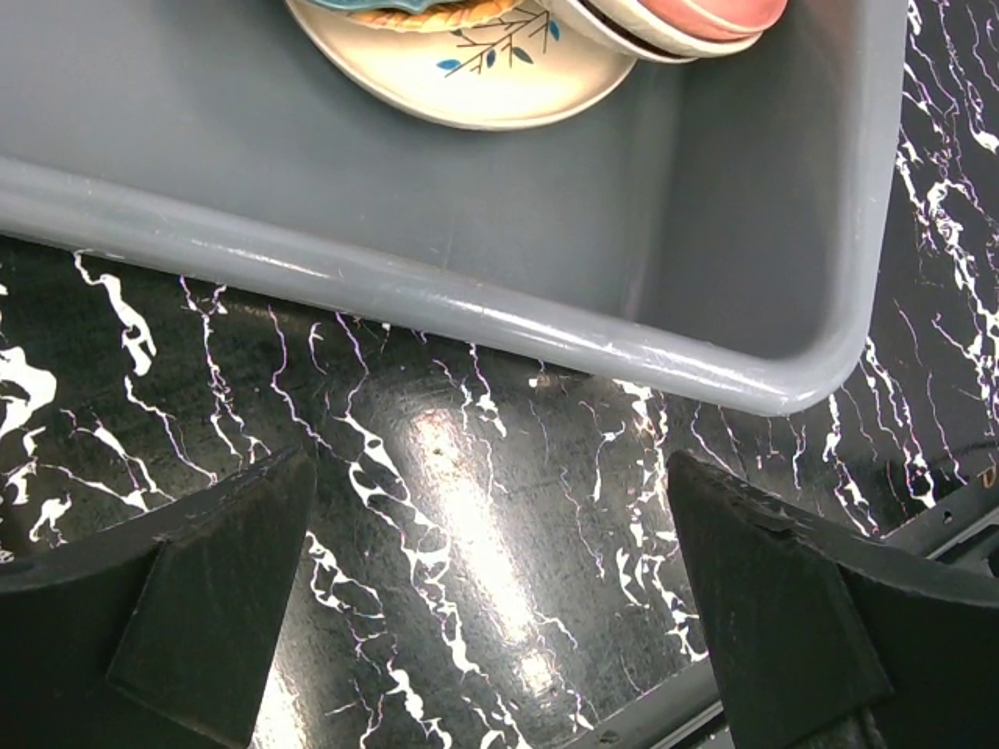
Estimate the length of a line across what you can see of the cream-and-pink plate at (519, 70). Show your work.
True size ≈ 15.7 cm
Edge pixels: (335, 65), (630, 67)
Apparent size = √((630 - 335)² + (67 - 65)²) = 295 px
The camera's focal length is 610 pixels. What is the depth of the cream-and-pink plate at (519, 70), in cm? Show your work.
Depth = focal length × true size / apparent size = 610 × 15.7 / 295 = 32.5 cm
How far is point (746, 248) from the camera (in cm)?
29.8
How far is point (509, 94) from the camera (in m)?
0.319
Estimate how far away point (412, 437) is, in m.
0.333
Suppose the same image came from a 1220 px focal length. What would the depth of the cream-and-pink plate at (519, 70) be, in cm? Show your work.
Depth = focal length × true size / apparent size = 1220 × 15.7 / 295 = 64.9 cm
